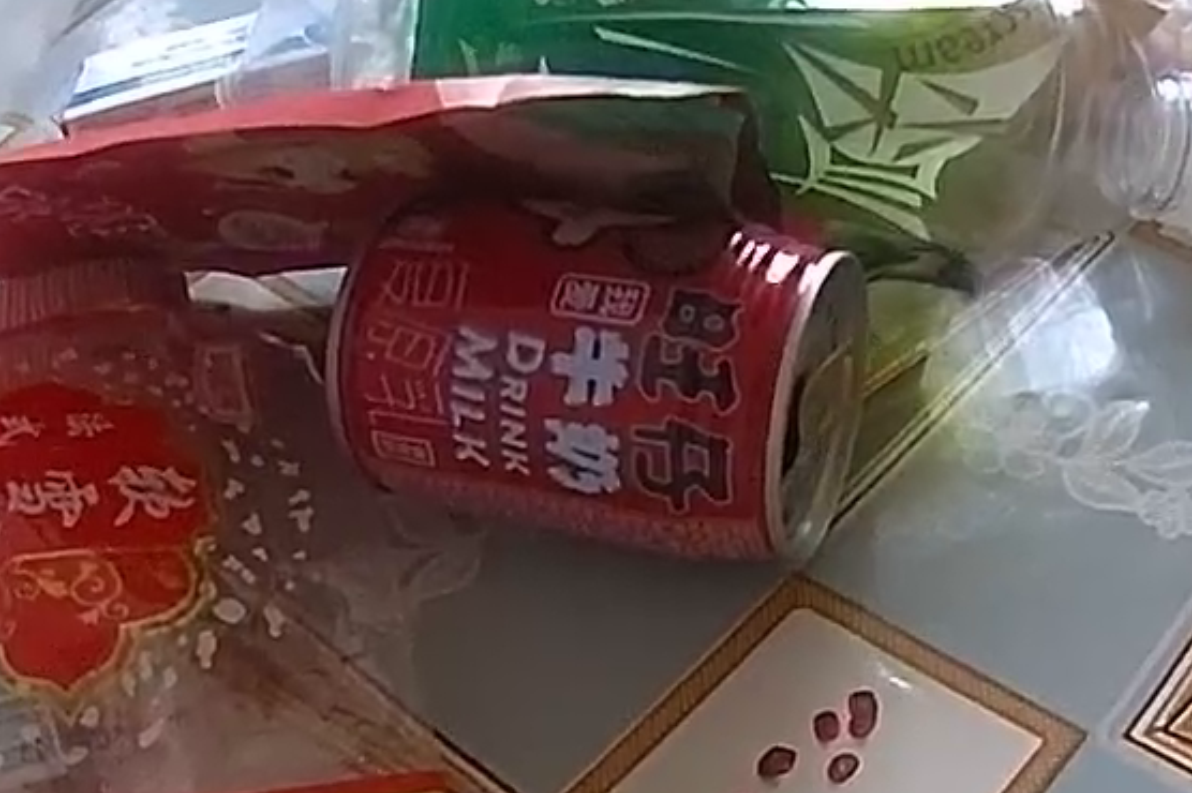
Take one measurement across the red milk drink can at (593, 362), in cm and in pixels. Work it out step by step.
Real span ≈ 5.8 cm
Edge pixels: (579, 537), (606, 219)
Span in the image = √((606 - 579)² + (537 - 219)²) = 319 px
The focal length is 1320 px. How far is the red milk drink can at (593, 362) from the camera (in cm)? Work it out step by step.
Distance = focal length × real span / span in the image = 1320 × 5.8 / 319 = 24.0 cm
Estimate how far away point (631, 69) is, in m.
0.258
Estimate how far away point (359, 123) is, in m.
0.207
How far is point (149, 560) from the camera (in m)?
0.226
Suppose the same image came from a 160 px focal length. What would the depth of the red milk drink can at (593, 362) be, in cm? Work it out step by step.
Distance = focal length × real span / span in the image = 160 × 5.8 / 319 = 2.9 cm
